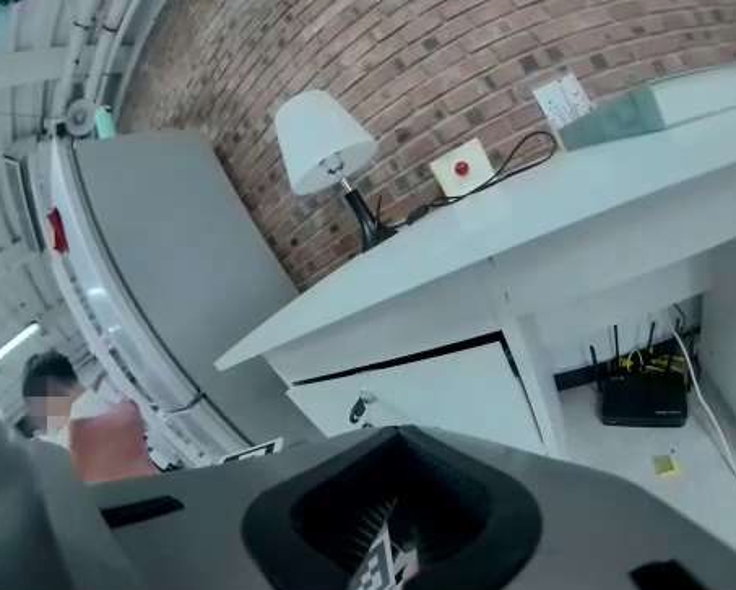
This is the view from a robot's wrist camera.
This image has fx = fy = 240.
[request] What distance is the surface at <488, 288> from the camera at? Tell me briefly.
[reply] Around 156 millimetres.
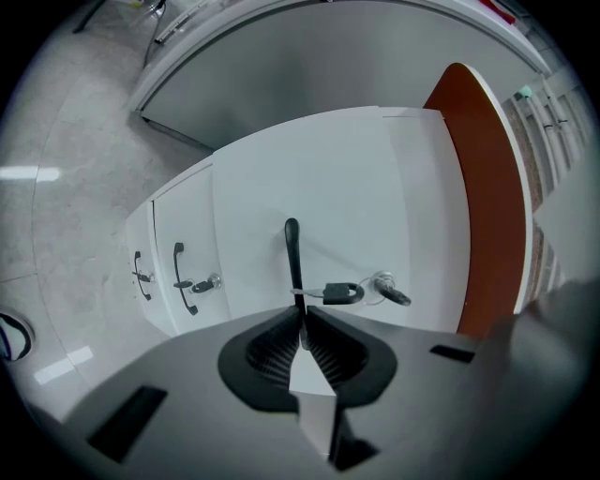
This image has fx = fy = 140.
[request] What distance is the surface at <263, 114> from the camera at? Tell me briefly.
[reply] Around 432 millimetres.
